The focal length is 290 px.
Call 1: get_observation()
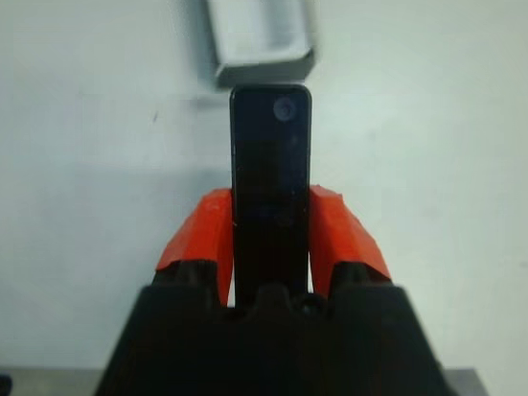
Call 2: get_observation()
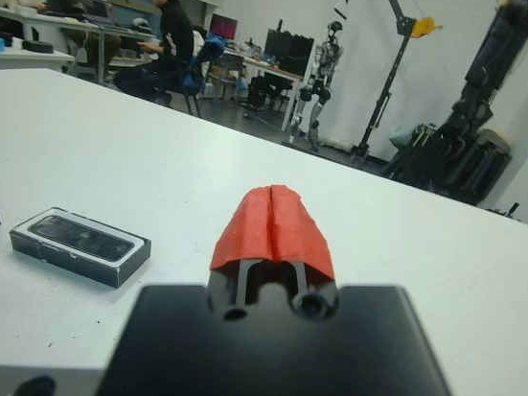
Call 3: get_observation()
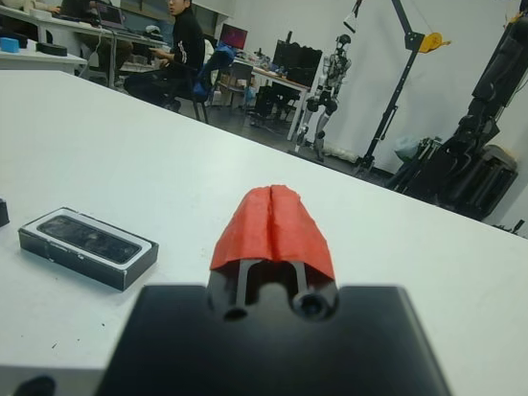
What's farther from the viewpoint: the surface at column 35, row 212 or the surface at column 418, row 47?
surface at column 418, row 47

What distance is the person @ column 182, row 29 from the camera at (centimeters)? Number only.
258.8

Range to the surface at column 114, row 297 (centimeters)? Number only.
23.3

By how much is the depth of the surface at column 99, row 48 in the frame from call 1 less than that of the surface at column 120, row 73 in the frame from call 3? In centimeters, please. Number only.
335.6

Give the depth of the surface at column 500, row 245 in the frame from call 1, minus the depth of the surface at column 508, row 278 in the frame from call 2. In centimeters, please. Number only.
-23.3

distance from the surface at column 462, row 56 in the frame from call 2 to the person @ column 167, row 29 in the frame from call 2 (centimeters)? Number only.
271.4

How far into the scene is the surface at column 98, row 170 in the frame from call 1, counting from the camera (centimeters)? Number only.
14.5

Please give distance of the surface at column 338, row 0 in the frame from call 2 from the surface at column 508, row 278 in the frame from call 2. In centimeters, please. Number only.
331.7

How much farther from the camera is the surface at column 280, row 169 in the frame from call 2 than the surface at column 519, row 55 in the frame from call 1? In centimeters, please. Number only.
40.3

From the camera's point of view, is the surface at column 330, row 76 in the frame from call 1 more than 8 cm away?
Yep

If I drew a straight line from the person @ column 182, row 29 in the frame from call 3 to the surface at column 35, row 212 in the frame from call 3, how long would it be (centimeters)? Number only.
275.4

